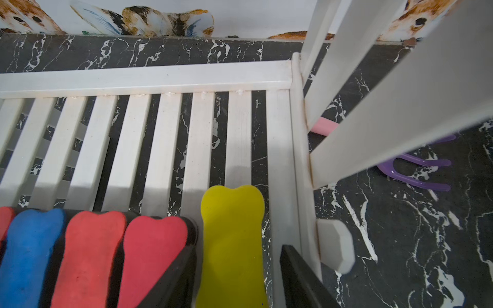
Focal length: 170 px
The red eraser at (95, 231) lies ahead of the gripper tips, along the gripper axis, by 0.011 m.
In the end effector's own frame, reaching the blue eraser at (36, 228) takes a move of 0.128 m left, 0.002 m up and 0.014 m forward.
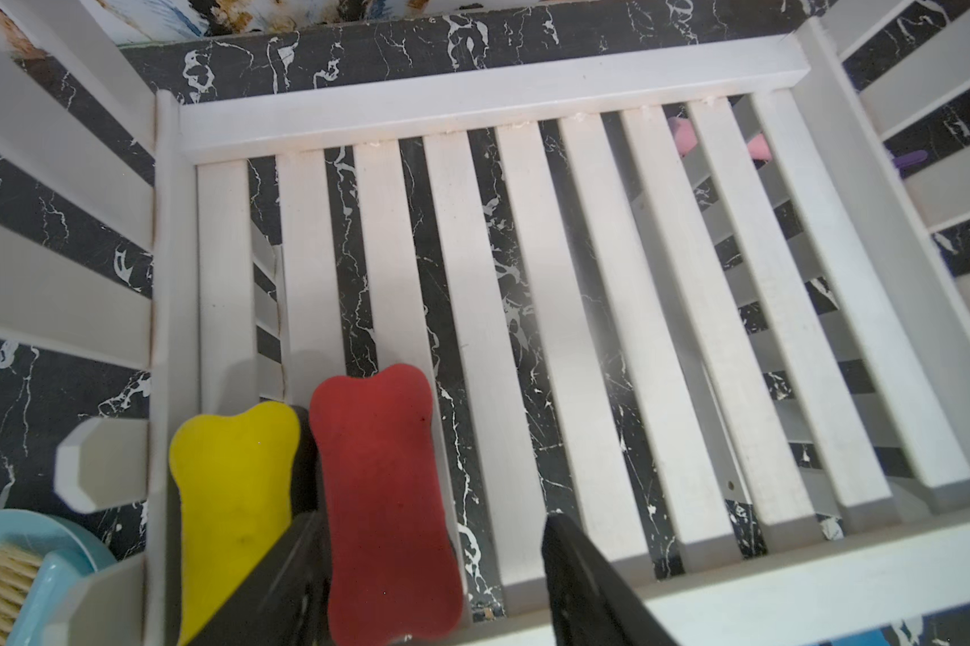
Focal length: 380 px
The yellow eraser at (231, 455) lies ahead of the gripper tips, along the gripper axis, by 0.019 m.
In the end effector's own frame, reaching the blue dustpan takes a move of 0.207 m left, 0.124 m down and 0.075 m forward.
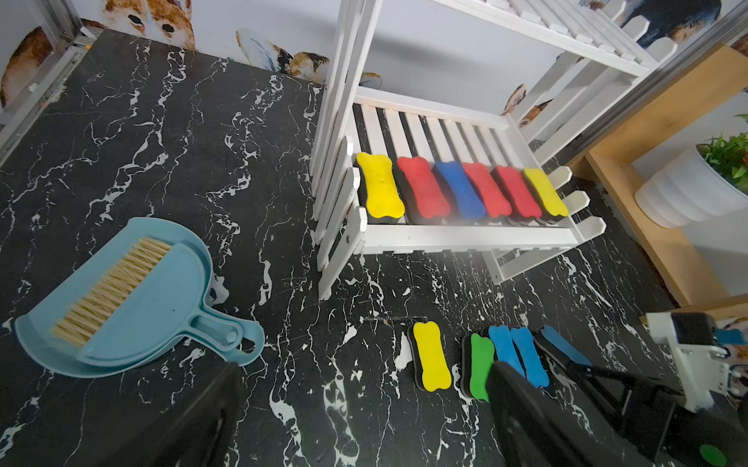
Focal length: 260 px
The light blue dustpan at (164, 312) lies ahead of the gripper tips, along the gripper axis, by 0.130 m.
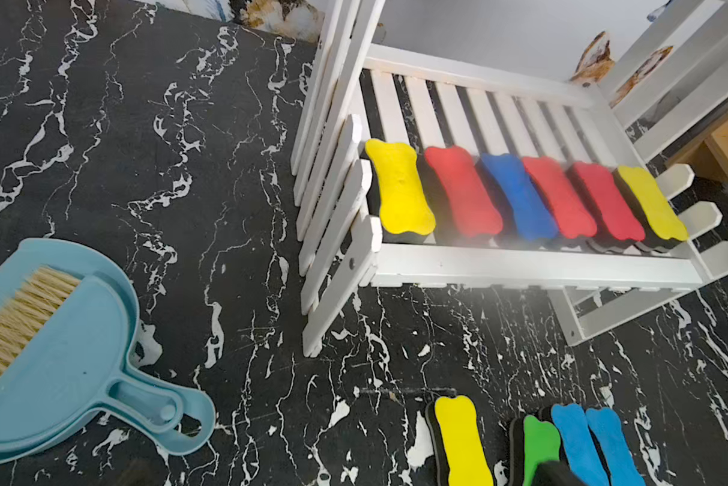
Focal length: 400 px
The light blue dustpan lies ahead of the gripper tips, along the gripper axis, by 0.144 m.
